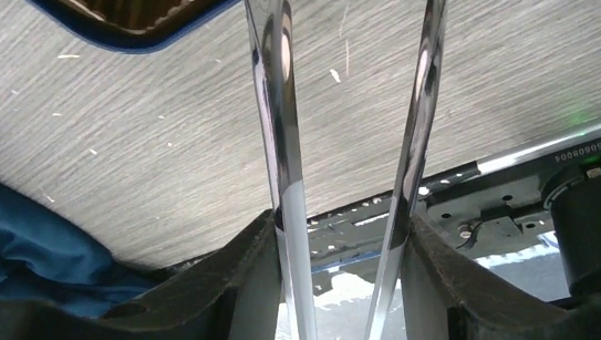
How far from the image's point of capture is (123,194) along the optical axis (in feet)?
1.092

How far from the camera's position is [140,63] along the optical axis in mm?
232

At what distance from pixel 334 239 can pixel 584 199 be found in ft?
0.583

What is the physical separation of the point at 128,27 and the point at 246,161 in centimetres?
14.8

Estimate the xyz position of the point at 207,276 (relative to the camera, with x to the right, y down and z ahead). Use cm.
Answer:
(-1.8, 2.0, 9.4)

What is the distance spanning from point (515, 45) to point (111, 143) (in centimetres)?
22.4

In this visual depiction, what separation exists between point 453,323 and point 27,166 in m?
0.316

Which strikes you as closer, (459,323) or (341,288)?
(459,323)

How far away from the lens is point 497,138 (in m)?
0.247

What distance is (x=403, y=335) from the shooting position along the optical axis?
52.1cm

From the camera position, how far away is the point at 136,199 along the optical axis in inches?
13.33

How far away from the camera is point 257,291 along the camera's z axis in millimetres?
100

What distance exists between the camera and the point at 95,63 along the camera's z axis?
236 millimetres

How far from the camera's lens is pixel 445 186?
288mm

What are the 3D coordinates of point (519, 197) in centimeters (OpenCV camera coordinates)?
(13.2, 1.7, 27.6)

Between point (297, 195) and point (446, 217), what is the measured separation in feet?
0.666

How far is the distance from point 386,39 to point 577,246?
0.142m

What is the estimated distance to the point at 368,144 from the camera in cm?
26.2

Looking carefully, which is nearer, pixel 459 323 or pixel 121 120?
pixel 459 323

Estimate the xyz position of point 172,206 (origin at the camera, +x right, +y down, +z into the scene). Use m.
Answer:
(-0.088, 0.025, 0.342)

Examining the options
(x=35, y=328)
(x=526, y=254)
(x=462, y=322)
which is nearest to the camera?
(x=35, y=328)

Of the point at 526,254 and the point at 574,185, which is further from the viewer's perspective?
the point at 526,254

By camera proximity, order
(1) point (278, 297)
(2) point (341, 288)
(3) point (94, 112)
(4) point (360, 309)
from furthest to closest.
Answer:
(4) point (360, 309) → (2) point (341, 288) → (3) point (94, 112) → (1) point (278, 297)
